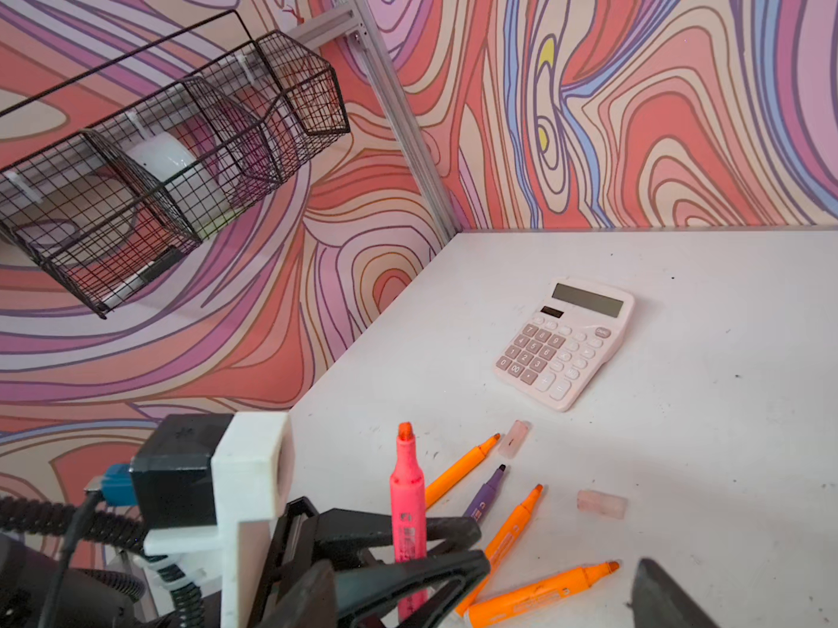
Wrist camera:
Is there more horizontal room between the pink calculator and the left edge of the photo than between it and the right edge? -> yes
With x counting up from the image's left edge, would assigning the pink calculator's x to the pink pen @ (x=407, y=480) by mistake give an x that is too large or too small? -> too large
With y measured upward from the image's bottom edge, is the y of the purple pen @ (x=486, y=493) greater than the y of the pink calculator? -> no
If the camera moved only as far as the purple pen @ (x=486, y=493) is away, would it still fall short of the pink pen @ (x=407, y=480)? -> no
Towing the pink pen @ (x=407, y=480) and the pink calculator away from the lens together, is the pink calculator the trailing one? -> no
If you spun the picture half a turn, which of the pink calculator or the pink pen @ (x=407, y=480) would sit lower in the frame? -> the pink calculator
